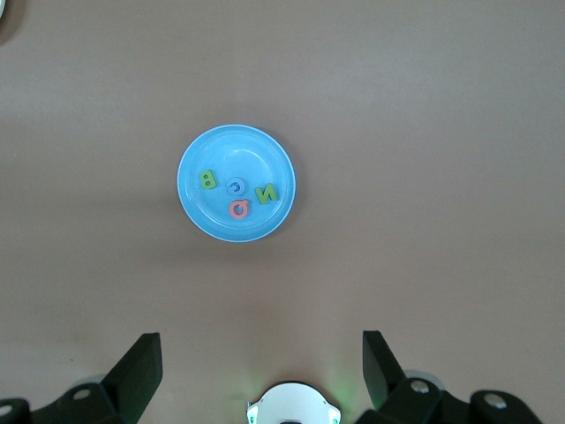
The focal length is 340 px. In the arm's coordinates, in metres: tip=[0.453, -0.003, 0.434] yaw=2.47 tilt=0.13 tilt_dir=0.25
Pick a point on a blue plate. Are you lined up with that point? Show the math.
Blue plate: at (236, 181)
Spot straight below the gripper: (295, 194)
Offset right in the image ≈ -0.102 m
Offset up in the image ≈ 0.020 m
Image right, in the arm's axes = (cos(yaw), sin(yaw)) = (cos(2.47), sin(2.47)) = (-0.783, 0.622)
Image up, in the arm's axes = (-sin(yaw), cos(yaw)) = (-0.622, -0.783)
Move = offset right · image right + offset up · image up = -0.102 · (-0.783, 0.622) + 0.020 · (-0.622, -0.783) = (0.067, -0.079) m
Target = tip + move = (0.453, -0.003) + (0.067, -0.079) = (0.520, -0.082) m
Length of the move = √(0.067² + (-0.079)²) = 0.104 m
Lined up (within 0.02 m)? 0.104 ≥ 0.02, so no
